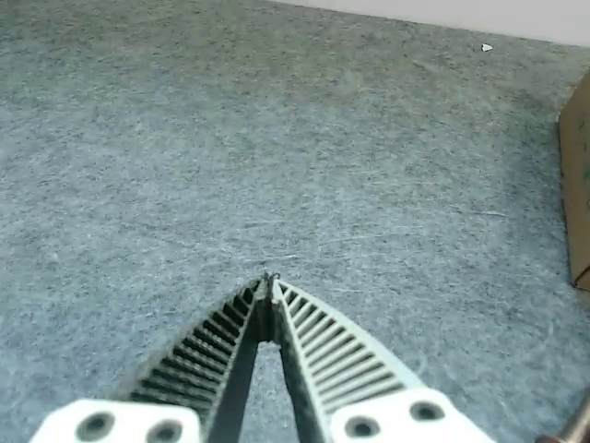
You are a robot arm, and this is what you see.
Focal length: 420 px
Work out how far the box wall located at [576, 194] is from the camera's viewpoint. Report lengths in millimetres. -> Approx. 247 millimetres.
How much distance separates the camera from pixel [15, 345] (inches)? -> Approx. 7.8 inches.
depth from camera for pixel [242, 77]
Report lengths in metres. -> Approx. 0.342 metres.
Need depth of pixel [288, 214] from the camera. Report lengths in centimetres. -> Approx. 25.2 centimetres.
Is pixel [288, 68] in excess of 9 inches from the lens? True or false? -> True.
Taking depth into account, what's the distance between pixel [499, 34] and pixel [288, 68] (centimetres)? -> Approx. 20.8 centimetres.
